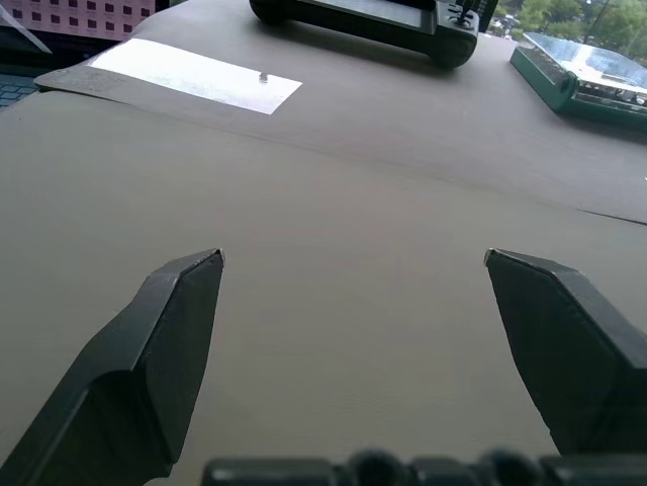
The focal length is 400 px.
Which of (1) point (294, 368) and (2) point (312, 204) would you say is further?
(2) point (312, 204)

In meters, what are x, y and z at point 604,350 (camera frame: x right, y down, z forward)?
(0.045, 0.017, 0.064)

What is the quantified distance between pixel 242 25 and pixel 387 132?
0.755ft

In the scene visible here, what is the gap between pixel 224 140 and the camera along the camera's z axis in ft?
0.792

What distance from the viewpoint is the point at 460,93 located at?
385 mm

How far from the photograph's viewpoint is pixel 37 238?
0.162 m

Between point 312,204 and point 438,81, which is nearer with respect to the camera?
point 312,204

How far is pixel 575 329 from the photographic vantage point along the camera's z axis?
7.0cm

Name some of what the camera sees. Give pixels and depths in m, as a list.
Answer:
- game console [373, 19]: 0.394 m

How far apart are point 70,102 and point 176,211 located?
0.419 feet

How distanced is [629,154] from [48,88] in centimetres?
45.8

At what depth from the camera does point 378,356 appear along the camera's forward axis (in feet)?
0.497

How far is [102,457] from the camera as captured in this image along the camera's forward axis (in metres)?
0.062

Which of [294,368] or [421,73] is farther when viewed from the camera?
[421,73]

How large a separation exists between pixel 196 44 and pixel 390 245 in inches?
10.76

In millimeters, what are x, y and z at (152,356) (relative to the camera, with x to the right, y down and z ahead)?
(-27, 18, 62)

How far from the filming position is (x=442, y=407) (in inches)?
5.43

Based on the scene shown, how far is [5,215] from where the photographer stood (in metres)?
0.168
